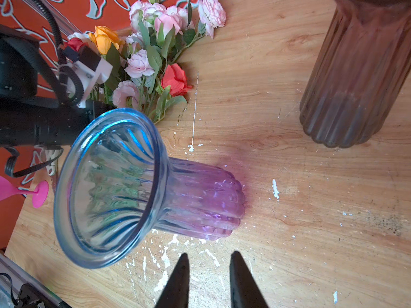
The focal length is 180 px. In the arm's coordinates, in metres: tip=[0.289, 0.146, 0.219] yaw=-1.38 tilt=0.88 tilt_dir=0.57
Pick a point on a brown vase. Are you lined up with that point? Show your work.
Brown vase: pixel (365, 70)
Going straight down, the gripper lands at: (267, 239)
Gap right in the picture ≈ 0.109 m
Gap up in the picture ≈ 0.133 m
Picture right, in the arm's axes = (cos(yaw), sin(yaw)) = (cos(-1.38), sin(-1.38)) = (0.190, -0.982)
Picture up, in the arm's axes = (-sin(yaw), cos(yaw)) = (0.982, 0.190)
Move = gap right × picture right + gap up × picture up = 0.109 × (0.190, -0.982) + 0.133 × (0.982, 0.190) = (0.151, -0.082) m
Goal = tip + move = (0.289, 0.146) + (0.151, -0.082) = (0.440, 0.064) m
Distance to move = √(0.151² + (-0.082)²) = 0.172 m
Lined up (within 0.02 m)? 0.172 ≥ 0.02, so no
